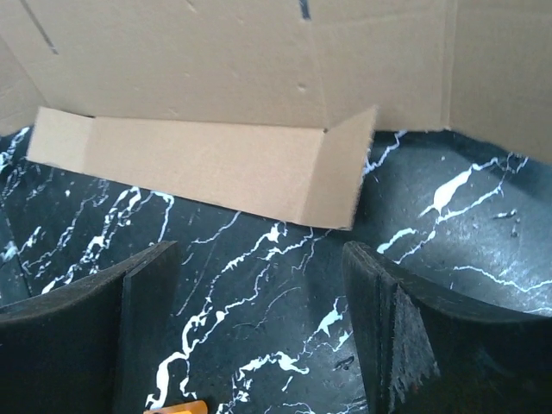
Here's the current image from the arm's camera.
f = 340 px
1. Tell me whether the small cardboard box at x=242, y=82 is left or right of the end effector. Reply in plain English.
Relative to the end effector, the small cardboard box falls on the left.
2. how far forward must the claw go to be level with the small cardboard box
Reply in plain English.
The approach-axis offset between the TCP and the small cardboard box is 0.13 metres.
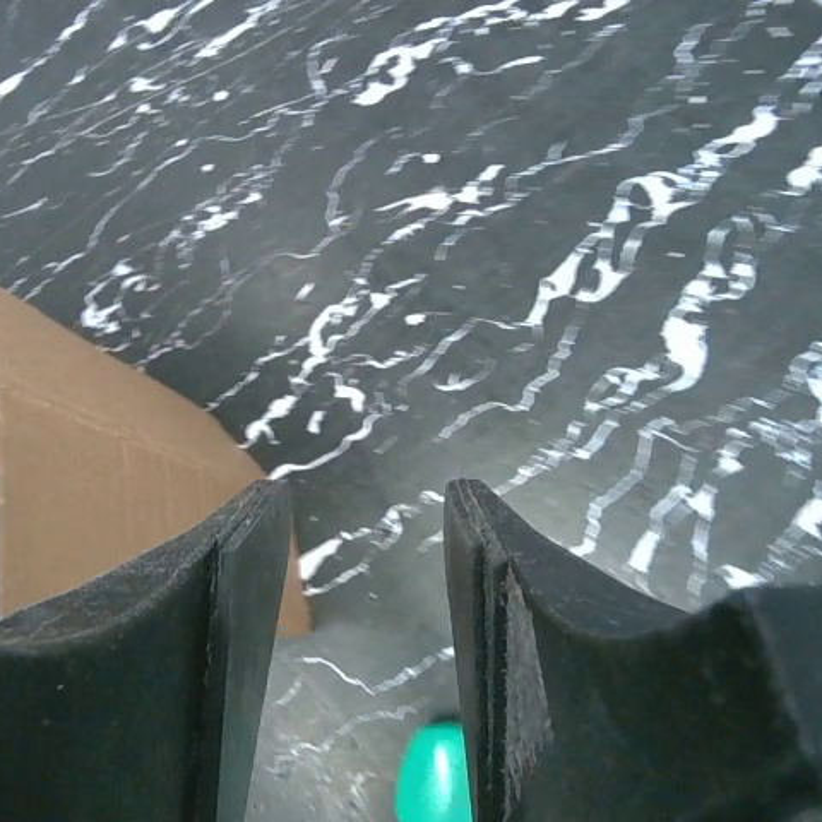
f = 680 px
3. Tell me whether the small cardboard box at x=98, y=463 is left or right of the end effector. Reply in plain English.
Relative to the end effector, the small cardboard box falls on the left.
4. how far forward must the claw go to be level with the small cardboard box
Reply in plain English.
The approach-axis offset between the TCP and the small cardboard box is 0.03 metres.
